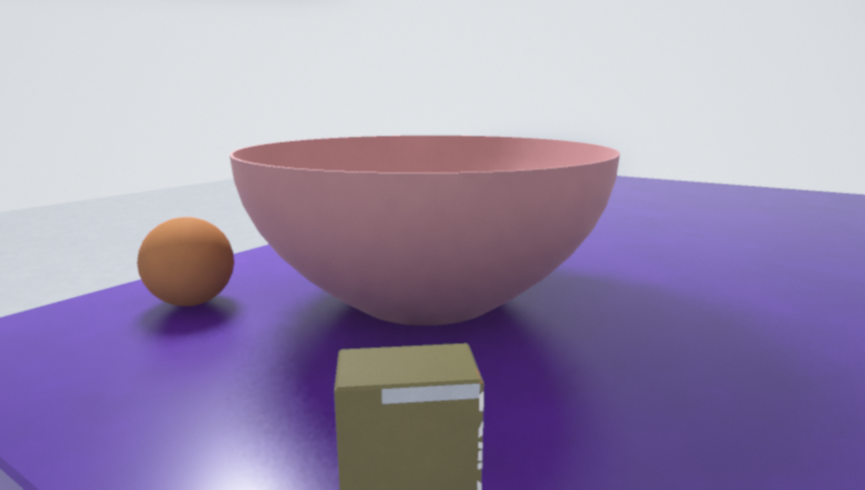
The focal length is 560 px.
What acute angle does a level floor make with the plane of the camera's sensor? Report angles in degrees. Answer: 75°
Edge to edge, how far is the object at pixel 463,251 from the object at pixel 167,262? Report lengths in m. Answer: 0.028 m
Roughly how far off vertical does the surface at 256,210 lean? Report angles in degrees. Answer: 16°
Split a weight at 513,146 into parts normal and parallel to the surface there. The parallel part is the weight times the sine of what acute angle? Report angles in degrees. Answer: 86°
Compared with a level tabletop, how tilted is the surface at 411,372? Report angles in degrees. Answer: 0°
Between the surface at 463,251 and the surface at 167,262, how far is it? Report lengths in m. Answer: 0.185 m
